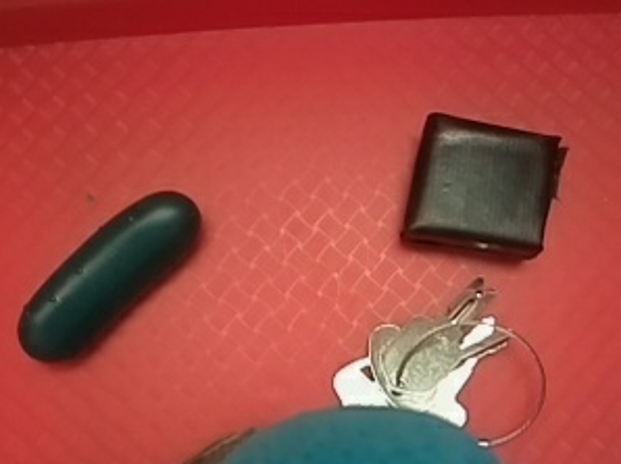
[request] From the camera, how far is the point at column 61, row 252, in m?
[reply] 0.250 m.
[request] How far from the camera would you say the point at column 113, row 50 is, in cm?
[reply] 26.2 cm.
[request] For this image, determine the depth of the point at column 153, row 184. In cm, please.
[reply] 25.4 cm.
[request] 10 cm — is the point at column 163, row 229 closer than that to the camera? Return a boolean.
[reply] False
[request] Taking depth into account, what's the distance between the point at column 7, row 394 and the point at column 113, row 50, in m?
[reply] 0.131 m.
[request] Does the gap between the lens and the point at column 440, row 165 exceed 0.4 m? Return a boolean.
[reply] False
